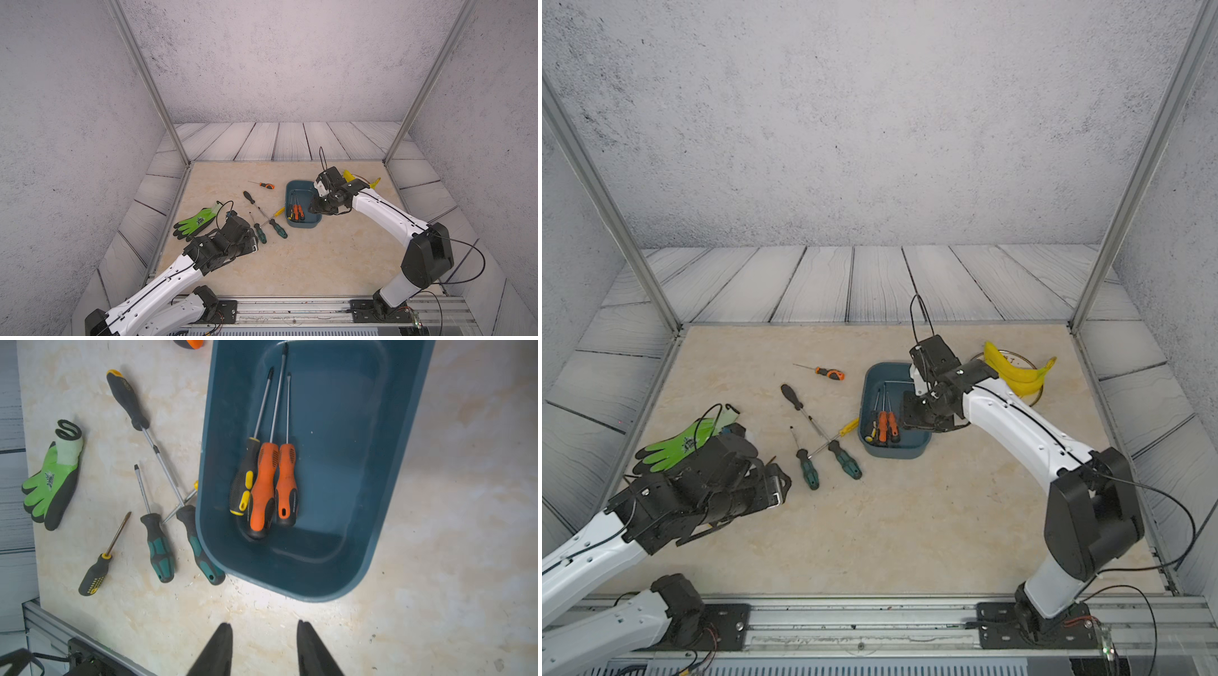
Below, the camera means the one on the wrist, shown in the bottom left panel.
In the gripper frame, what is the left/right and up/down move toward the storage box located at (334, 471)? 7.3 centimeters right, 4.0 centimeters up.
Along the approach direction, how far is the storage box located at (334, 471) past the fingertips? 13.9 centimeters.
